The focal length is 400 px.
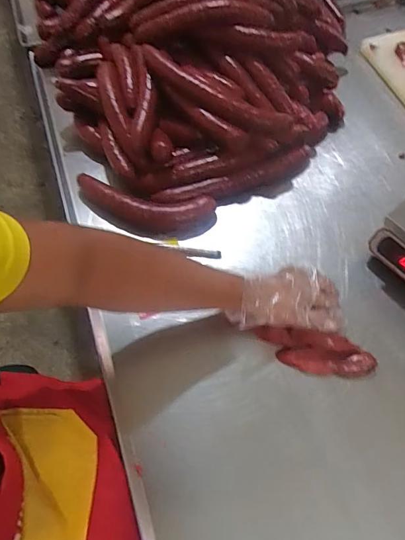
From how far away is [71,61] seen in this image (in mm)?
882

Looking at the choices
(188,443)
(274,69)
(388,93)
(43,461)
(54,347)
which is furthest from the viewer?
(54,347)

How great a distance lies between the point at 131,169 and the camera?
29.59 inches

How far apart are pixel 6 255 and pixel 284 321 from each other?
39.5 centimetres

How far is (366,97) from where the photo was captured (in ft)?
2.97

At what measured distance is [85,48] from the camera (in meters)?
0.87

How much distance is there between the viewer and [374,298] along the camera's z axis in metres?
0.69

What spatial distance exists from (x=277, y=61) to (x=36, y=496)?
32.02 inches

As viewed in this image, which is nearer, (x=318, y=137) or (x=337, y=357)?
(x=337, y=357)

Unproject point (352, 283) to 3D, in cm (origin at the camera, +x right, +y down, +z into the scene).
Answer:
(26.6, 2.4, 69.9)

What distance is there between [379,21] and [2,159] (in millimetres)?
1563

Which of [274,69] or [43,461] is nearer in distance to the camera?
[43,461]

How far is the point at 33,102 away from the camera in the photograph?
6.208 ft

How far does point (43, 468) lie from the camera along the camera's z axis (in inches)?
19.70

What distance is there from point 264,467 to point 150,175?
53.2cm

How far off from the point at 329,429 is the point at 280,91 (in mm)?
611

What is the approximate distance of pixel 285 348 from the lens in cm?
62.9

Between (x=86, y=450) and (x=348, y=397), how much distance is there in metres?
0.39

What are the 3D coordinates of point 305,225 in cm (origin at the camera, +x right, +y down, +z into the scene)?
(19.5, -8.4, 75.5)

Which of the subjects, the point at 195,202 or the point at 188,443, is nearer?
the point at 188,443

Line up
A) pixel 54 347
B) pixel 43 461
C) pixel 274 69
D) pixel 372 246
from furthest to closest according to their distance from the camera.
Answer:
pixel 54 347
pixel 274 69
pixel 372 246
pixel 43 461

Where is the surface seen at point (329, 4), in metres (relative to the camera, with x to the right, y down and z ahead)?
(0.302, -0.626, 0.966)

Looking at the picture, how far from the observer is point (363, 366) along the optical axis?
0.61m
